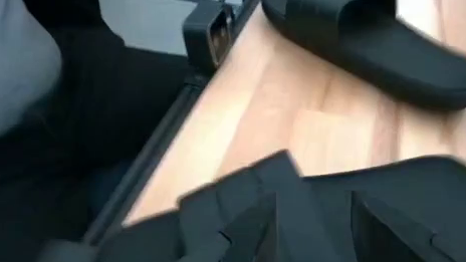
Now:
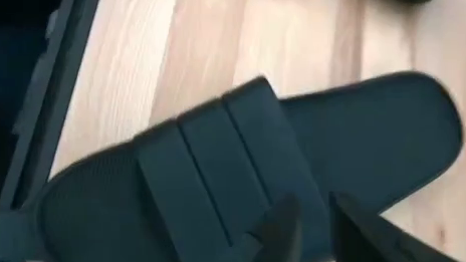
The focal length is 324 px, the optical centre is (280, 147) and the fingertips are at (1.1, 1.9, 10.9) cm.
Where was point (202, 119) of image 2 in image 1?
[232, 183]
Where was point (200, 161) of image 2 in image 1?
[227, 216]
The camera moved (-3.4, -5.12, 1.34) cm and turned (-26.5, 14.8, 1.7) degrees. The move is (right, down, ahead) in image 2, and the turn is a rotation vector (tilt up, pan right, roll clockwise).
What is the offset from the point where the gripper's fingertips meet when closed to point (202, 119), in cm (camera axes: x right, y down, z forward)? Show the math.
Same point in image 1: (232, 183)
Lens distortion: small
Without the rotation = (232, 183) rotated by (26.5, -14.8, -1.7) degrees = (132, 27)
Parallax in y = 27 − 119 = -92 px
Pixels from centre = 27 − 147 = -120 px
Depth = (focal length × move down − pixels from centre × move ahead) ÷ parallax = (324 × (-5.12) − (-120) × 1.34) ÷ (-92) = (-1658.88 − (-160.8)) ÷ (-92) = -1498.08 ÷ (-92) = 16.3 cm
Right of the camera = (x − centre x) × depth ÷ focal length = (202 − 280) × 16.3 ÷ 324 = -3.9 cm
Down from the camera = (y − centre y) × depth ÷ focal length = (119 − 147) × 16.3 ÷ 324 = -1.4 cm
From the fingertips = (right, down, depth) − fingertips = (-3.9, -1.4, 16.3) − (1.1, 1.9, 10.9) = (-5.0, -3.3, 5.4) cm
Between the fingers? no
